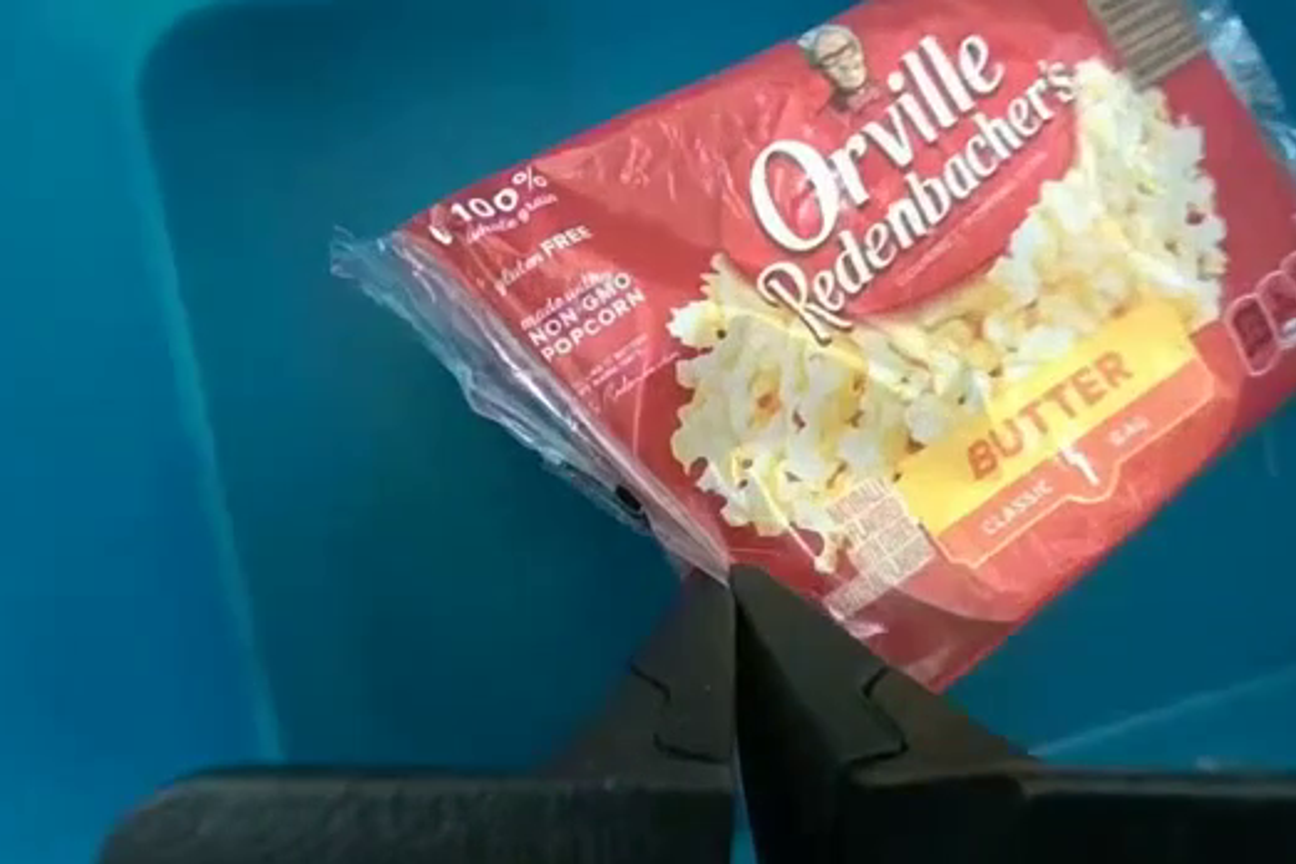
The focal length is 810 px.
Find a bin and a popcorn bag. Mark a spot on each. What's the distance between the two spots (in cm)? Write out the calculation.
Bin: at (217, 559), depth ≈ 12.7 cm
Popcorn bag: at (895, 299), depth ≈ 13.0 cm
Difference in the image plane ≈ 11.6 cm
Depth difference = 13.0 − 12.7 = 0.3 cm
Total distance = √(difference in the image plane² + depth difference²) = √(11.6² + 0.3²) = 11.6 cm
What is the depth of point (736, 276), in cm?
12.4
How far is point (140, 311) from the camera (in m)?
0.13
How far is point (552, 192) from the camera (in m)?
0.12
